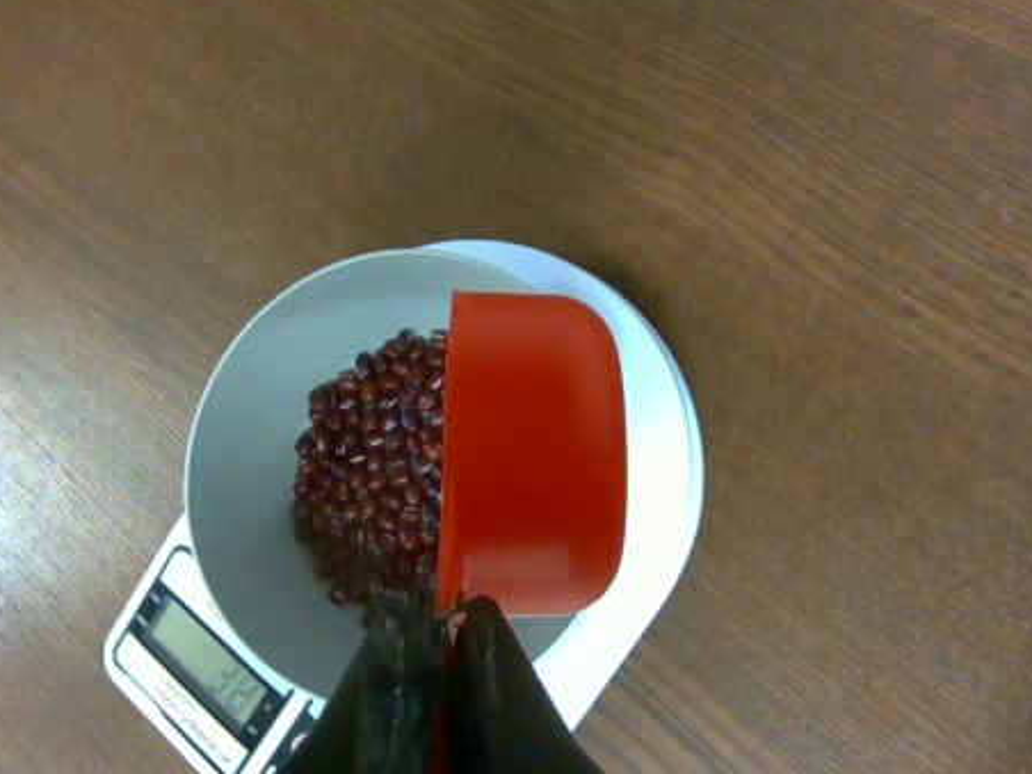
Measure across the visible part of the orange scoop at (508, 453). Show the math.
Real size ≈ 2.9 cm
Endpoints: (444, 451), (624, 459)
Apparent size = sqrt((624 - 444)^2 + (459 - 451)^2) = 180 px
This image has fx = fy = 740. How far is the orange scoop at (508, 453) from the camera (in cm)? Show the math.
Depth = focal length * real size / apparent size = 740 * 2.9 / 180 = 11.9 cm
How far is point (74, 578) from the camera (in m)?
0.306
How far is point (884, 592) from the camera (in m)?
0.233
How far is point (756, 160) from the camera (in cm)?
27.0
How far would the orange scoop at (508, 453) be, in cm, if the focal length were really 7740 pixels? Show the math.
Depth = focal length * real size / apparent size = 7740 * 2.9 / 180 = 124.7 cm
